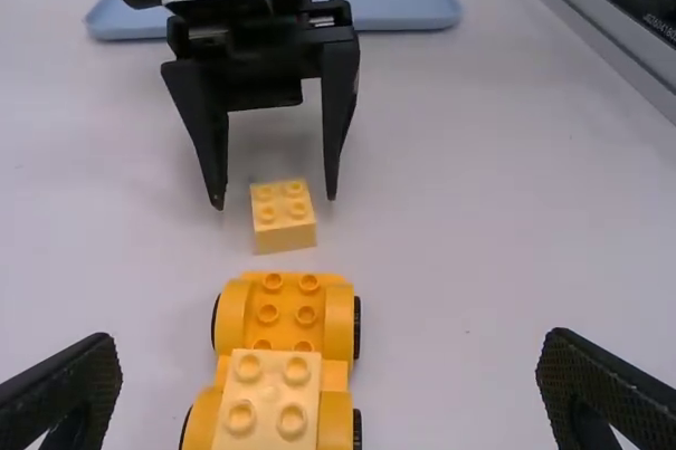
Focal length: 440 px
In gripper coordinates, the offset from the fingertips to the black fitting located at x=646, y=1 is twenty-six centimetres right, six centimetres up and thirty-two centimetres forward.
